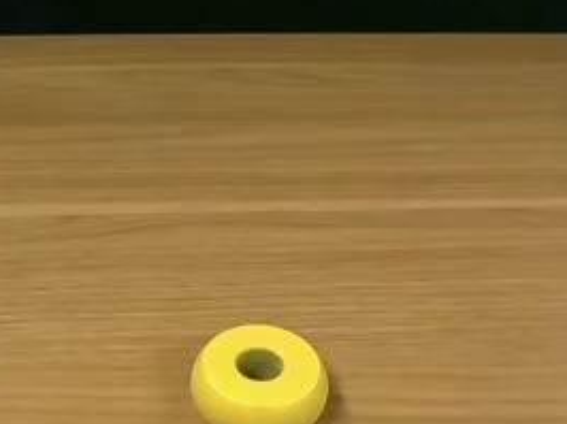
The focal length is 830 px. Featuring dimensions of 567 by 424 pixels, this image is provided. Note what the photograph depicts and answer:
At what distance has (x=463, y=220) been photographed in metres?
0.427

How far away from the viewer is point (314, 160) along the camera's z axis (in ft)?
1.525

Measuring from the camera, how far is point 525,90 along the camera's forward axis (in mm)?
564

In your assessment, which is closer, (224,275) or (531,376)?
(531,376)

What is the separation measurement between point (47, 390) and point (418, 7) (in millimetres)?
524

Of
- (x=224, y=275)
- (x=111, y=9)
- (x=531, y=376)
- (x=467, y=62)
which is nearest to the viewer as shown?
(x=531, y=376)

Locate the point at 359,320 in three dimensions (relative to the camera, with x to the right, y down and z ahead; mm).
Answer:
(31, 46, 354)

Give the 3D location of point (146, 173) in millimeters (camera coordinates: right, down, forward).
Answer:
(-74, -20, 441)

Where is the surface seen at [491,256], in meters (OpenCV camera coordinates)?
(0.095, 0.022, 0.401)

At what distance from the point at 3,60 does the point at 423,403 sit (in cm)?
38.1

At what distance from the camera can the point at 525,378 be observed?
0.333 metres

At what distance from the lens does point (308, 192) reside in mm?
438

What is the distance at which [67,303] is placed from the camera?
0.345 meters

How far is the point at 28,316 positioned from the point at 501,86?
1.175ft

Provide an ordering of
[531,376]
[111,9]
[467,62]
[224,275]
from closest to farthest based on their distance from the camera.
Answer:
[531,376] → [224,275] → [467,62] → [111,9]

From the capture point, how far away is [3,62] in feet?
1.797

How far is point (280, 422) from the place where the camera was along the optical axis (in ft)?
0.932

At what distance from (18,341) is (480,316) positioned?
19.4cm

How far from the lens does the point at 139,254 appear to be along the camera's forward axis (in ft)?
1.245

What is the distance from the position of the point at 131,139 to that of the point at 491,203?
0.198m

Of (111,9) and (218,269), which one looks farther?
(111,9)
